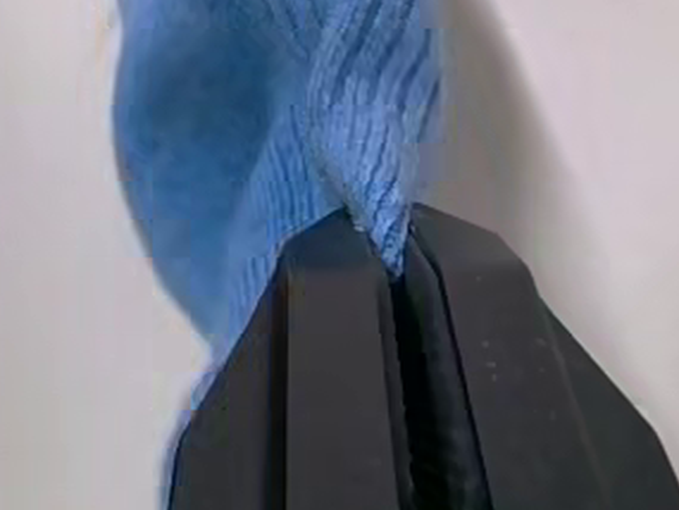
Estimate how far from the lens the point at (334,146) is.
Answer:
10.3 cm
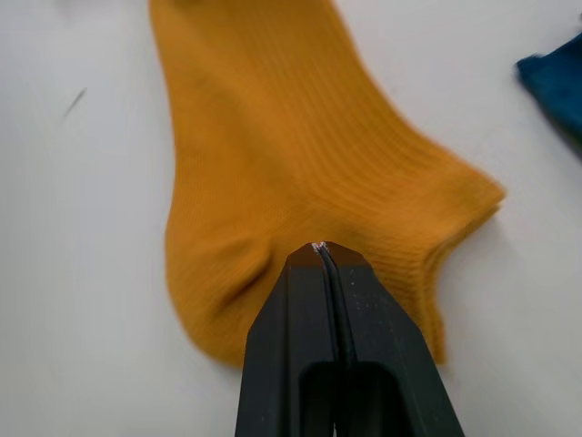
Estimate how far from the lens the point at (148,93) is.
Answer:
14.5 cm
